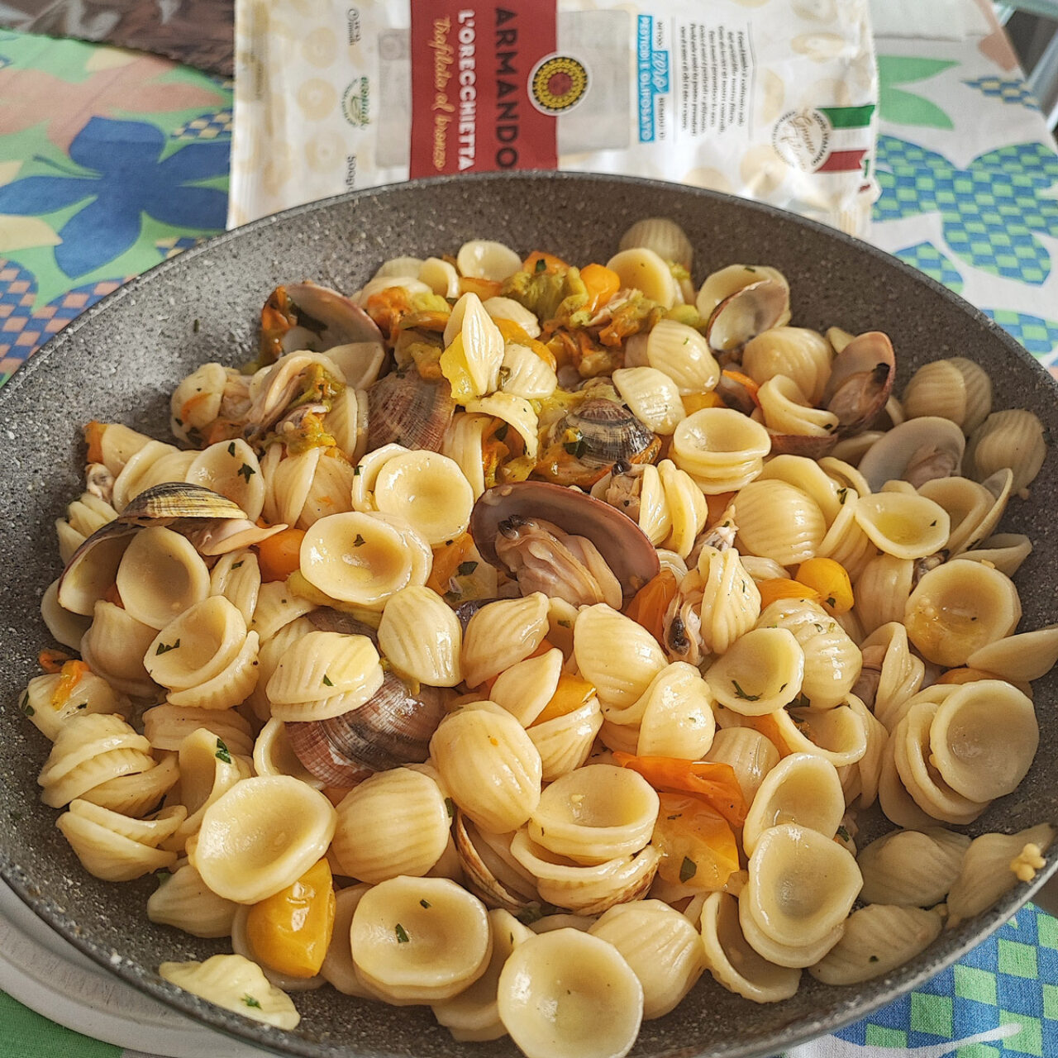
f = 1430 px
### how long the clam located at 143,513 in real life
0.04 m

